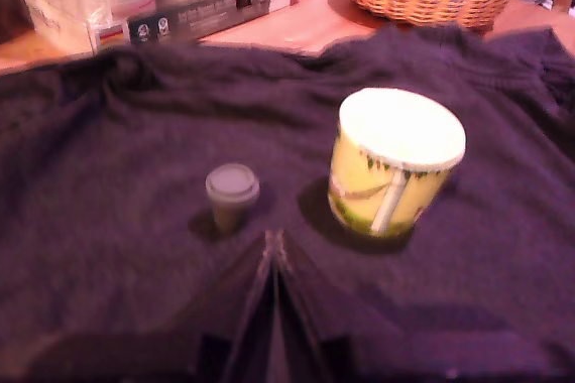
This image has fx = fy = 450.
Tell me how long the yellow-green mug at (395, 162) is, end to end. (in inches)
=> 4.3
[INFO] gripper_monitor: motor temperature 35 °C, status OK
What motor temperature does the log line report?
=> 35 °C
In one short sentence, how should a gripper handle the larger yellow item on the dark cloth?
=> Grip it gently by its sides and keep it upright.
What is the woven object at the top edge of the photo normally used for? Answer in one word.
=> Storage
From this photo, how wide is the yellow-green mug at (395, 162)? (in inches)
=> 3.0
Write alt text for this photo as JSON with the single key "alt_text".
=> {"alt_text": "A gripper points toward a small grey cup-shaped object and a larger yellow cup-shaped container on a dark cloth."}
